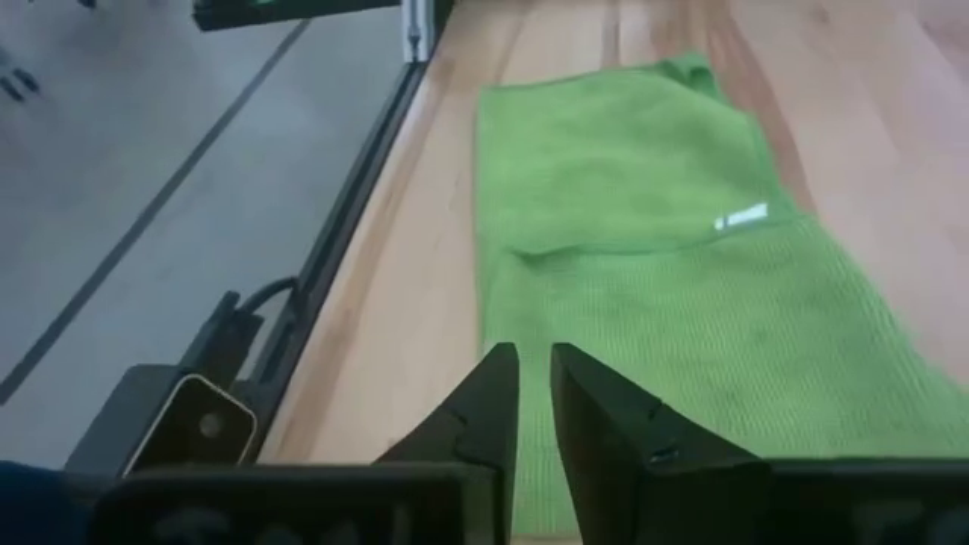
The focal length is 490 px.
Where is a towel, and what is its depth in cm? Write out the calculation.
Position in the image: (657, 262)
Edge pixels: (480, 320), (849, 258)
Size in the image = sqrt((849 - 480)^2 + (320 - 258)^2) = 374 px
True size: about 16.5 cm
Distance = focal length * true size / size in the image = 490 * 16.5 / 374 = 21.6 cm
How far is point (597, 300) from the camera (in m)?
0.22
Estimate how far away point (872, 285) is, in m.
0.20
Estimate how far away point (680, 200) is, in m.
0.25
